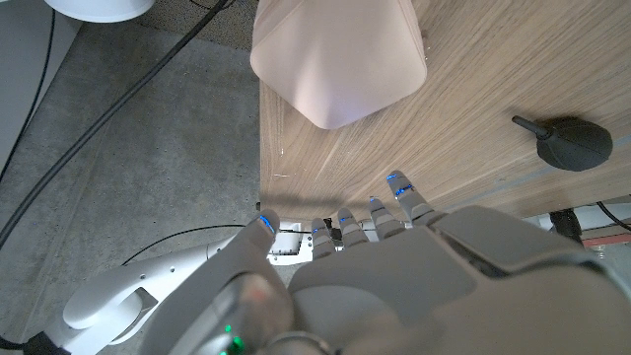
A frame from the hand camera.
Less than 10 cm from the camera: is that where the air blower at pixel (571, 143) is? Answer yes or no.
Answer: no
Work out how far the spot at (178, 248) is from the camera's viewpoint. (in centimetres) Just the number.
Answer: 79.6
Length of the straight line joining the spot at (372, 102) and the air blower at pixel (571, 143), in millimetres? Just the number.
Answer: 242
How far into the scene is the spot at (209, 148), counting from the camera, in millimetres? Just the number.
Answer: 920
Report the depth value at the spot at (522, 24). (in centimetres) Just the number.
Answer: 16.4
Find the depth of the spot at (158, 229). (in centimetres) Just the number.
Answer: 78.8
